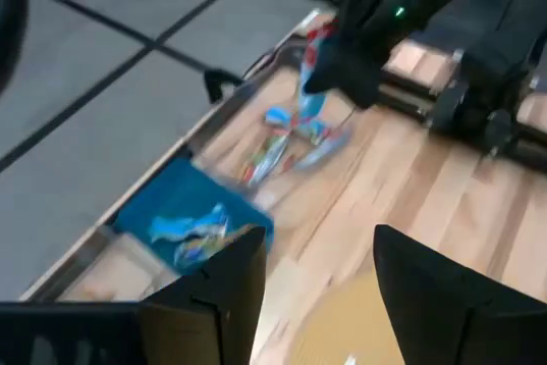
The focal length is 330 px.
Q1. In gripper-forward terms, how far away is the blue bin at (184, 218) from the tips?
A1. 13.7 in

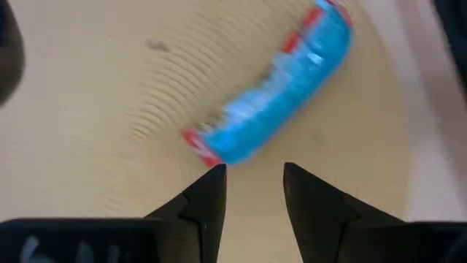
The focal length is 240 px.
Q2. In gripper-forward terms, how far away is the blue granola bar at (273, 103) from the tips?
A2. 1.6 in

